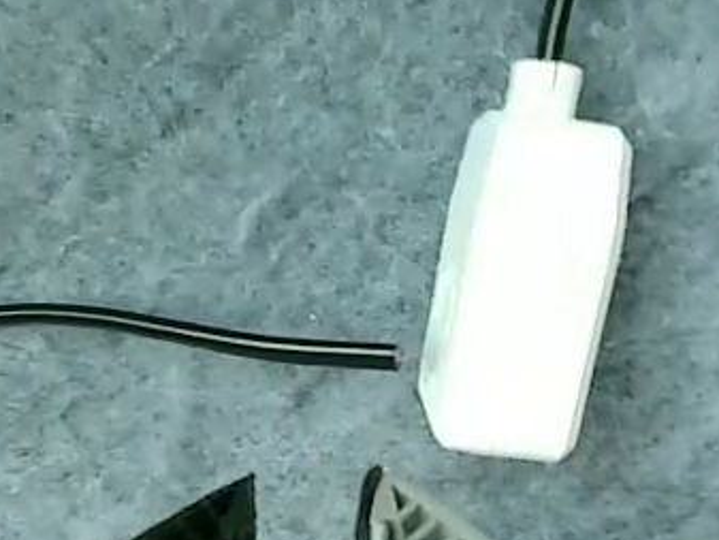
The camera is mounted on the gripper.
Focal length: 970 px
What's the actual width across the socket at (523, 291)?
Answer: 0.025 m.
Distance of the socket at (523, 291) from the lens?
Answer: 0.134 m.
